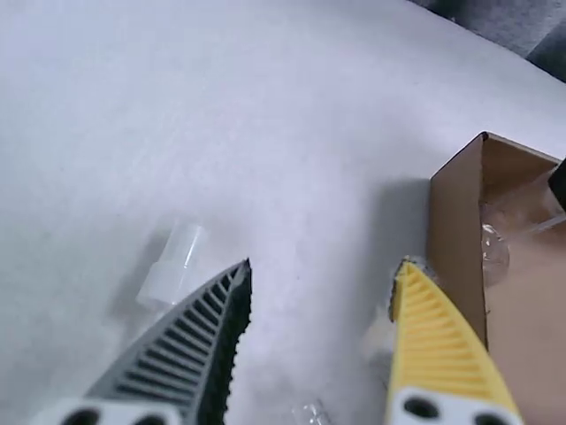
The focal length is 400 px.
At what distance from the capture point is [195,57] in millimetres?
262

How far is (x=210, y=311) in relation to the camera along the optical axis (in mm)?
105

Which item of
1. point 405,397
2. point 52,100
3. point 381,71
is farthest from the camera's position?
point 381,71

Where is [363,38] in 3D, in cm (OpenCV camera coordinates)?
(6.5, -14.2, 32.3)

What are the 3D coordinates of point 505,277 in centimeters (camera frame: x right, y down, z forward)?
(13.0, 3.7, 23.4)

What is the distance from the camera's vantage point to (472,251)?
0.190 meters

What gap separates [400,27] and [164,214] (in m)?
0.266

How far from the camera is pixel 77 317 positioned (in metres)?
0.173

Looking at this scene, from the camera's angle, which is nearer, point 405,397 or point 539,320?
point 405,397

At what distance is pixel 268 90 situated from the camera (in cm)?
26.5

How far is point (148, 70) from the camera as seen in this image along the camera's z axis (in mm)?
246

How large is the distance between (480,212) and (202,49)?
0.199 m

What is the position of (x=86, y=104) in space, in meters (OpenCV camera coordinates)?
(-0.110, -0.062, 0.224)

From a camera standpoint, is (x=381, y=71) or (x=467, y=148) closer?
(x=467, y=148)

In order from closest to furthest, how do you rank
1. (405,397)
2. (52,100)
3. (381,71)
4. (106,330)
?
(405,397) < (106,330) < (52,100) < (381,71)

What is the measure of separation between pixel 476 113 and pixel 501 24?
0.122 meters

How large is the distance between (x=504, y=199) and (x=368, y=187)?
0.294 feet

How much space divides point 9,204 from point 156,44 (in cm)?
13.4

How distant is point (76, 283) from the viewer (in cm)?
17.9

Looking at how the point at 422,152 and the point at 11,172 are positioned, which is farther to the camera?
the point at 422,152

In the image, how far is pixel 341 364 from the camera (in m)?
0.190

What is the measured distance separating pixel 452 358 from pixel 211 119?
0.194 meters

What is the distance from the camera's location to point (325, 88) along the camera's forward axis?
28.1 cm
